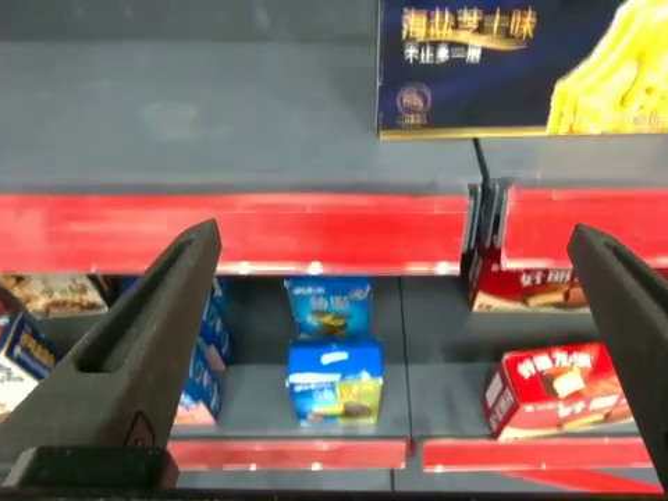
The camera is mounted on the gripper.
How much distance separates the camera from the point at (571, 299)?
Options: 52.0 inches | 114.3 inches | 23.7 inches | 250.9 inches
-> 23.7 inches
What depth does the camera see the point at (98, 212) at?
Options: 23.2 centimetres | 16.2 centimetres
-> 23.2 centimetres
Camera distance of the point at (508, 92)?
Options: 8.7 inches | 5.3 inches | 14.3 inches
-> 8.7 inches
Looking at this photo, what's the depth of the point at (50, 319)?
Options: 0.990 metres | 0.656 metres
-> 0.656 metres
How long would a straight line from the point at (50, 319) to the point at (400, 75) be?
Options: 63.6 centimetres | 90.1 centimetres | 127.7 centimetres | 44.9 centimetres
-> 63.6 centimetres
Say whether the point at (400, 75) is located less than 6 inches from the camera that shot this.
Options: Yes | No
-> No
